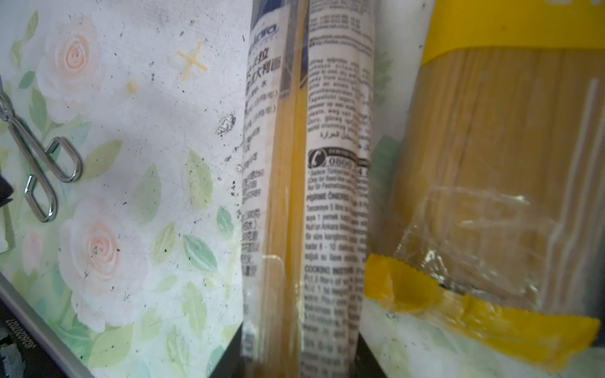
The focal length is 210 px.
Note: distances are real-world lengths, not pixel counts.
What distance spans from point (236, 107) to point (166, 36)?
0.09 meters

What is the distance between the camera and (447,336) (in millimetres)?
121

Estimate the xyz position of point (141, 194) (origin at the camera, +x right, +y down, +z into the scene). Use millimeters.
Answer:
(-134, -5, 182)

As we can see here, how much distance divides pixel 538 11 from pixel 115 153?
0.927ft

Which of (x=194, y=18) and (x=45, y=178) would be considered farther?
(x=45, y=178)

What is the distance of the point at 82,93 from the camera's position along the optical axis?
0.663 feet

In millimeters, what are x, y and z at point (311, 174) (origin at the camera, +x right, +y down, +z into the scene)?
(5, -8, 74)

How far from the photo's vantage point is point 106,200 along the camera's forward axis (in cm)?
19.2

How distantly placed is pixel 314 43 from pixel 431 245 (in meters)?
0.10

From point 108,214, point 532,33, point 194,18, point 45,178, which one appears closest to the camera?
point 532,33

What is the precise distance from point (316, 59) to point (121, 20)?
0.714ft

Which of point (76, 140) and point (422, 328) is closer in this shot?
point (422, 328)

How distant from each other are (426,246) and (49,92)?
1.163 ft

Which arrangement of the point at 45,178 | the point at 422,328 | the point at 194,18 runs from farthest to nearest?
the point at 45,178 > the point at 194,18 > the point at 422,328

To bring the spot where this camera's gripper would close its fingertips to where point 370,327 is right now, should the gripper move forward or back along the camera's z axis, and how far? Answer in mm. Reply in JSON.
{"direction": "forward", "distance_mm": 37}

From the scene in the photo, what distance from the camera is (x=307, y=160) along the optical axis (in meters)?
0.08

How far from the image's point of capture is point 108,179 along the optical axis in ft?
0.63

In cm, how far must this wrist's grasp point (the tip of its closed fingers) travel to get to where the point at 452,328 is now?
7.4

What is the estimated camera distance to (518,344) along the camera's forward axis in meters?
0.09

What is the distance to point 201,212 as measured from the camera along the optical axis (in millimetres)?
165

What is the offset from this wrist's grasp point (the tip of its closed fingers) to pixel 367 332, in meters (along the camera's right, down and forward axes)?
(0.045, 0.027, 0.038)

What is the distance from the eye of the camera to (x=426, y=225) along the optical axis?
101mm

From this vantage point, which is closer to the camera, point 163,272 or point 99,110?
point 163,272

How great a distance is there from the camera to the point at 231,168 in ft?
0.52

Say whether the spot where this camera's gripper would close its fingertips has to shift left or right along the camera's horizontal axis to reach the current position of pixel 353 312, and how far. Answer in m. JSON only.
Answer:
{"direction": "right", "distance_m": 0.018}

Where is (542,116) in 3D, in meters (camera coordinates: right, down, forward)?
(0.100, -0.032, 0.086)

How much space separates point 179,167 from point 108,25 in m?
0.15
